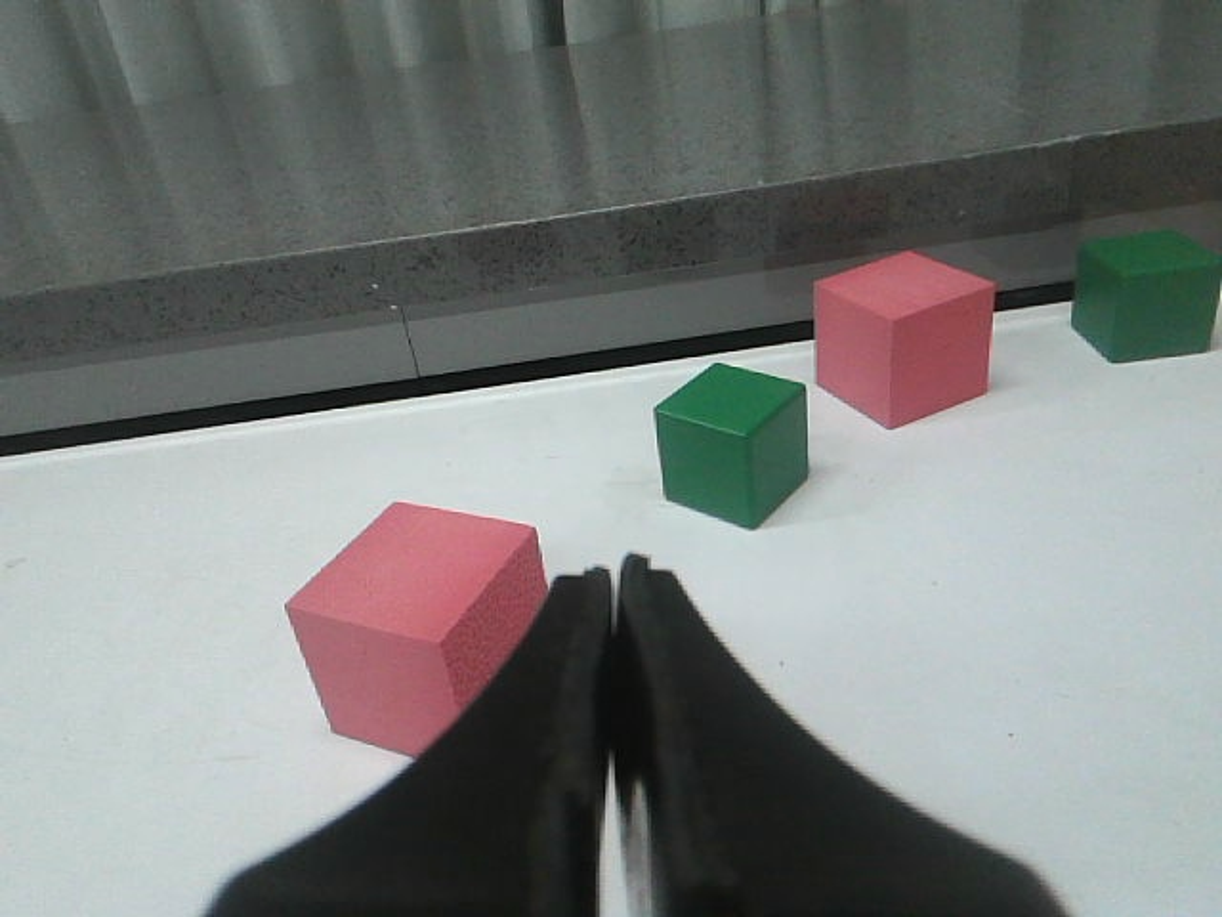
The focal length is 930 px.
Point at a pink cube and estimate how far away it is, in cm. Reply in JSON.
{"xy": [902, 319], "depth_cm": 42.7}
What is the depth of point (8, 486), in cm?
52.5
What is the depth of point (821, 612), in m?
0.353
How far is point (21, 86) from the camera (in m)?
1.067
